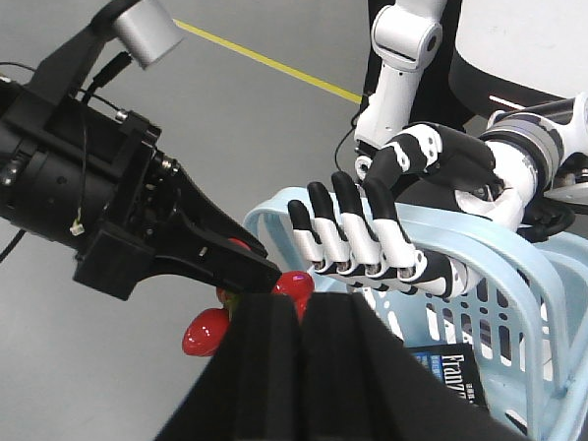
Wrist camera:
The estimated depth of the spot at (449, 281) from the camera is 247 millimeters.
Of the spot at (334, 420) and the spot at (206, 127), the shallower in depth is the spot at (334, 420).
The straight-line distance between the spot at (16, 179) and the spot at (501, 80) is 544 millimeters.
Of the spot at (501, 80) and the spot at (438, 411), the more remote from the camera is the spot at (501, 80).
